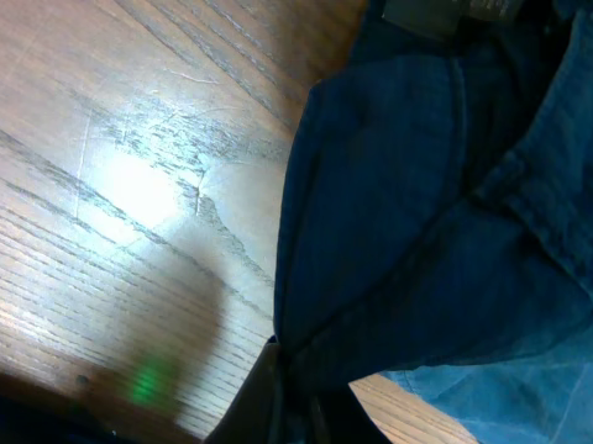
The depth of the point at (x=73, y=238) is 0.186 m.
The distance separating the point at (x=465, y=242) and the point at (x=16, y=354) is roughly 0.227 m.
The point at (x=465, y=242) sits 0.151 m from the camera.
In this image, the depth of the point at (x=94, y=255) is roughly 0.190 m.
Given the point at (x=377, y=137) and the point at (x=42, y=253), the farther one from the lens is the point at (x=42, y=253).
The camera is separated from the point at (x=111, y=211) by 0.182 m.
